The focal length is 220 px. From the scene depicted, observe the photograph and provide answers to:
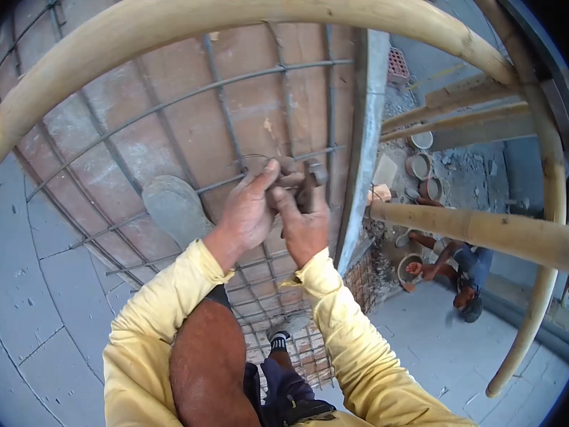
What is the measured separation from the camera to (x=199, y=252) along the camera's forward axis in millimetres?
267

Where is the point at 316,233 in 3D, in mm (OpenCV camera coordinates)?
(43, 27, 291)

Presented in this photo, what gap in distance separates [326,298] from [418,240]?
2.171 meters

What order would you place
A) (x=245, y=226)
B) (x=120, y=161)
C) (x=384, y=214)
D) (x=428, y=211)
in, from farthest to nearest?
(x=384, y=214) > (x=428, y=211) > (x=120, y=161) > (x=245, y=226)

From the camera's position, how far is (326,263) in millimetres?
299

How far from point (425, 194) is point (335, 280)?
2.094m

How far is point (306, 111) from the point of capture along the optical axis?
379mm

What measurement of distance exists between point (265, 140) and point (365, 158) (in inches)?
8.14

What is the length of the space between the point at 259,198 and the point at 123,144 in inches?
10.87

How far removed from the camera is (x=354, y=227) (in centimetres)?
59.7

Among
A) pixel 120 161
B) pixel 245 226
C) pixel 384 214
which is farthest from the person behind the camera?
pixel 384 214

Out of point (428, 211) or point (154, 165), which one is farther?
point (428, 211)

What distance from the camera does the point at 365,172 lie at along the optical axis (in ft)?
1.465

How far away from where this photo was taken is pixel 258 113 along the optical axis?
1.161 ft

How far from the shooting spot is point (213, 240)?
10.66 inches

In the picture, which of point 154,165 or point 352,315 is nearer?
point 352,315

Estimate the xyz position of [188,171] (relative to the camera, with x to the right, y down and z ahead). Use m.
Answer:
(-0.179, -0.080, 0.377)

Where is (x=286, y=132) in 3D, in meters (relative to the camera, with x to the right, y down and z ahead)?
(0.004, -0.154, 0.397)

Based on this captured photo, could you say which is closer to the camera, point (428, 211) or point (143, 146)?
point (143, 146)

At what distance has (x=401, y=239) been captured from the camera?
6.508 ft

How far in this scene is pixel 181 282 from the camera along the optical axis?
0.255 m

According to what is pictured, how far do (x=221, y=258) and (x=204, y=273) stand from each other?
0.031 meters

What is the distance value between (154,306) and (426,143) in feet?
7.623
